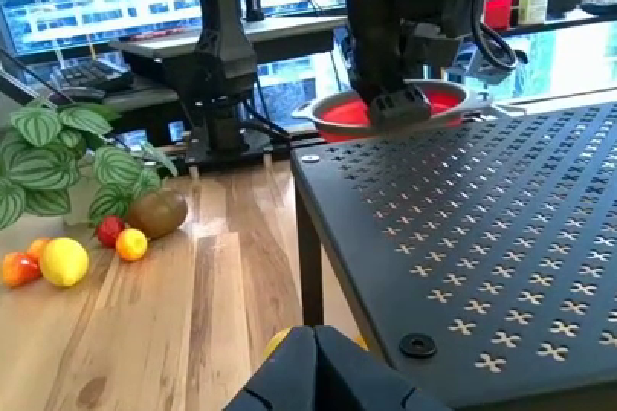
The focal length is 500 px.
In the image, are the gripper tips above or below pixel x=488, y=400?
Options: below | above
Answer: above
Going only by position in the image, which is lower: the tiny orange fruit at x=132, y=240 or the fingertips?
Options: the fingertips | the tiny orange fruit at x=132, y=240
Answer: the fingertips
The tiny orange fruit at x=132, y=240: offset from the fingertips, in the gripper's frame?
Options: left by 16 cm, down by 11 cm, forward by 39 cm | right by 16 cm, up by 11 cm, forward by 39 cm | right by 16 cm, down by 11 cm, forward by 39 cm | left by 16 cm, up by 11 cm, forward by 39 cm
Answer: left by 16 cm, down by 11 cm, forward by 39 cm
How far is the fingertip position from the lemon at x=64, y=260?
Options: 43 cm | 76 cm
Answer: 43 cm
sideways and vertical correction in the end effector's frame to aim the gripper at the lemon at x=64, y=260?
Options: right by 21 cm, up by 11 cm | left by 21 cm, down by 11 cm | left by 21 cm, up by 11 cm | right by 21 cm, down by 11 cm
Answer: left by 21 cm, down by 11 cm
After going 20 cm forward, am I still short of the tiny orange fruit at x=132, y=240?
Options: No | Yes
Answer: Yes
